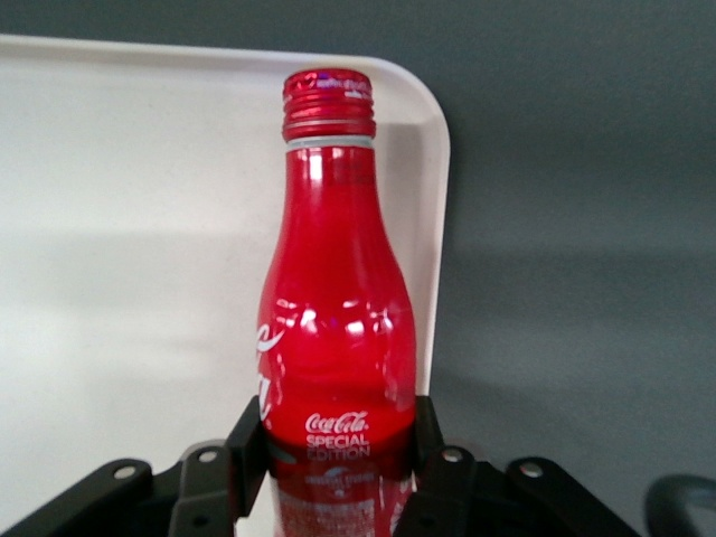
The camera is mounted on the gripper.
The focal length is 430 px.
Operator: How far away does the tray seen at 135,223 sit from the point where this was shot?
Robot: 18.3 cm
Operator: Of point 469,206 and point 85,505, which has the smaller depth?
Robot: point 85,505
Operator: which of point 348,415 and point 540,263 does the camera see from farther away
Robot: point 540,263
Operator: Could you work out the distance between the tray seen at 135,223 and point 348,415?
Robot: 12.8 cm
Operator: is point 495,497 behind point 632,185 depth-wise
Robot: no
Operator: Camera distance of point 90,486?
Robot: 9.6 cm
